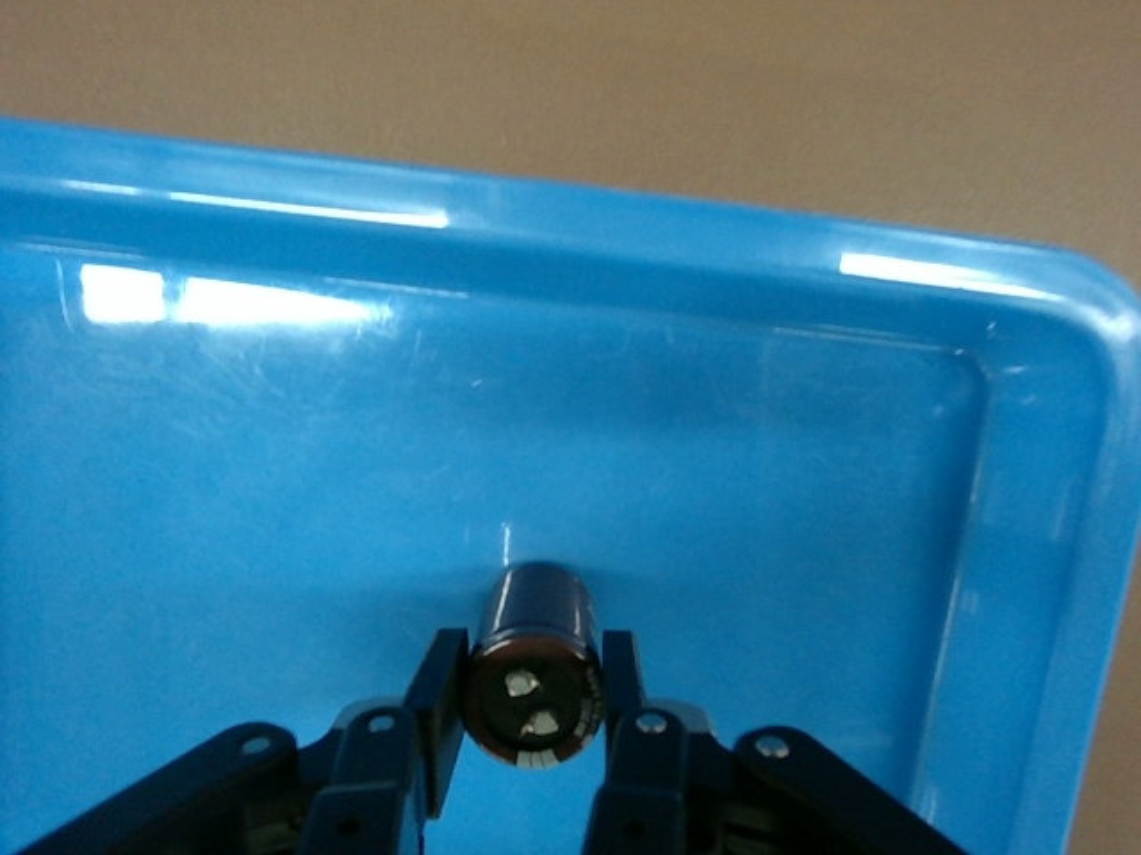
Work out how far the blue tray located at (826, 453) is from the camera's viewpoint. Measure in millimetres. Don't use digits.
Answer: one hundred eighty-seven millimetres
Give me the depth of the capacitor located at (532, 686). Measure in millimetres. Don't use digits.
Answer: one hundred forty-two millimetres
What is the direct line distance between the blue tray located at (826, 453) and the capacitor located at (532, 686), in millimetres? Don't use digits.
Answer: one hundred one millimetres
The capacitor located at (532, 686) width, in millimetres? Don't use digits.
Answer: twenty-seven millimetres
